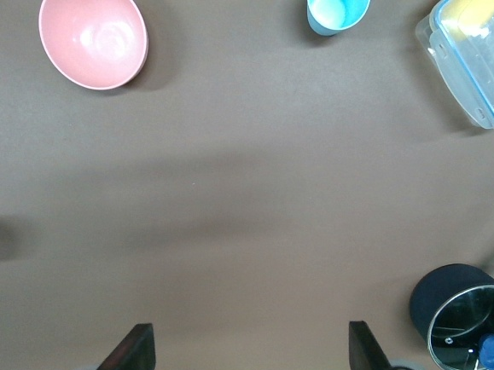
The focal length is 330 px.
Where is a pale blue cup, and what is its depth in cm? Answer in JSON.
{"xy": [330, 17], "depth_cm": 46.1}
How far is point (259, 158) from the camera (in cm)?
52.0
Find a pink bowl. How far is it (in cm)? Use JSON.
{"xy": [94, 38], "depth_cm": 45.8}
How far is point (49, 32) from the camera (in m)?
0.434
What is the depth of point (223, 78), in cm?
48.6
